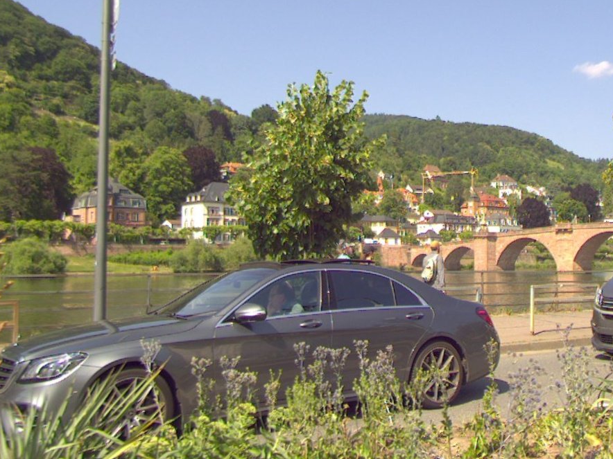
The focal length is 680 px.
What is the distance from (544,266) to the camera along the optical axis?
17454 millimetres

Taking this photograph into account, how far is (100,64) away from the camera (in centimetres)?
931

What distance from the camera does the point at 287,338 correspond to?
625 cm

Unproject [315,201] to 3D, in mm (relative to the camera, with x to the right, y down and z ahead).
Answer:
(174, -474, 12231)

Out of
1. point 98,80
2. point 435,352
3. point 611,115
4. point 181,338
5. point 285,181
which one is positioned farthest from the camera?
point 611,115

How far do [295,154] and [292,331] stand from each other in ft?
21.2

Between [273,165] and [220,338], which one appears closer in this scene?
[220,338]

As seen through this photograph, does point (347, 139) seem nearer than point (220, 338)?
No

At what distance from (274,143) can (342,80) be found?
1.78 metres

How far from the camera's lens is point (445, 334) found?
7.38 meters

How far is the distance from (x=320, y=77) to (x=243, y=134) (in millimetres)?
1842

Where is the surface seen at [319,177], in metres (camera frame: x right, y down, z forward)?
(0.25, -0.89, 12.10)

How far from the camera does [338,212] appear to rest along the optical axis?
522 inches

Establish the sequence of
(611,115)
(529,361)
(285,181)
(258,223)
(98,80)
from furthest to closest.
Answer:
1. (611,115)
2. (258,223)
3. (285,181)
4. (529,361)
5. (98,80)

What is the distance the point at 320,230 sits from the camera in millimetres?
13165

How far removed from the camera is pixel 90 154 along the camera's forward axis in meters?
9.13

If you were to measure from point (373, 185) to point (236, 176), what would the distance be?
2693 mm

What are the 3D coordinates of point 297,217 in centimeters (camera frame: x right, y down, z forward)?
(-15, -22, 1249)

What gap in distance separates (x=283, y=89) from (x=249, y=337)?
7667mm

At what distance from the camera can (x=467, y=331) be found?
7450 mm

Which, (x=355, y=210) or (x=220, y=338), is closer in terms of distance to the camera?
(x=220, y=338)

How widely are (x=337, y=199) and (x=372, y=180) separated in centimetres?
85

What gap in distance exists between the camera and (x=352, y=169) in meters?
13.2
